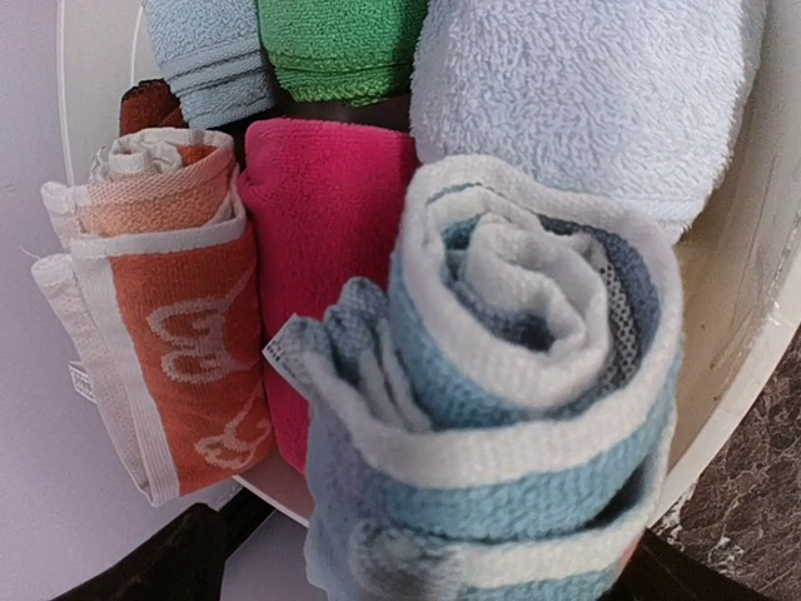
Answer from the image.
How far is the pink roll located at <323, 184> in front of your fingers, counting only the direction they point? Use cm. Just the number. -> 5.3
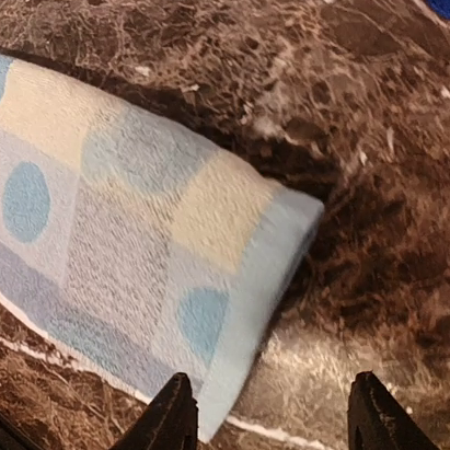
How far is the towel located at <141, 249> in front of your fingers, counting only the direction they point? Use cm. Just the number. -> 6.0
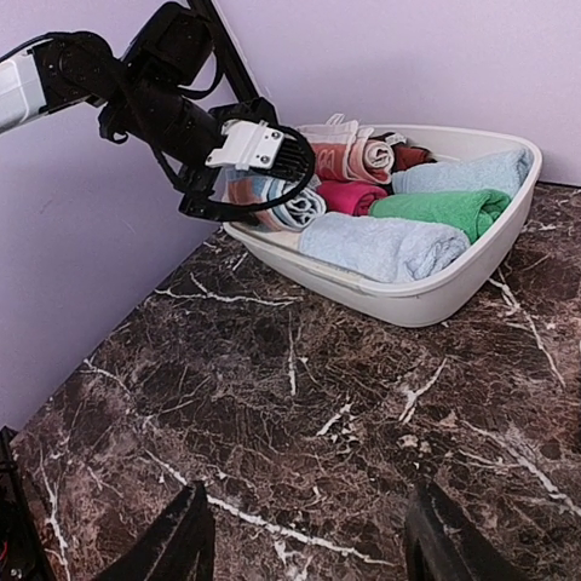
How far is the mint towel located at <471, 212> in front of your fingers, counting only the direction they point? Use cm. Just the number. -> 27.6
